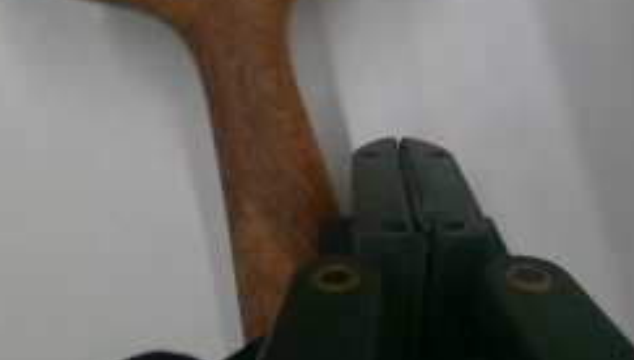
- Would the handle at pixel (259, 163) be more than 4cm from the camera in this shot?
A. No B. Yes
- B
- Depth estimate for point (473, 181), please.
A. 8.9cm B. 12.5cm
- B
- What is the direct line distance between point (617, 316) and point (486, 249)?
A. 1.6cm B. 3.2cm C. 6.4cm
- C
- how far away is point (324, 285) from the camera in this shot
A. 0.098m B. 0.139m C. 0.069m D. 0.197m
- C
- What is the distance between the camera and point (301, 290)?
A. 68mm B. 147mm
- A
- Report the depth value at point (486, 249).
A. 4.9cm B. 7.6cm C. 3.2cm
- B
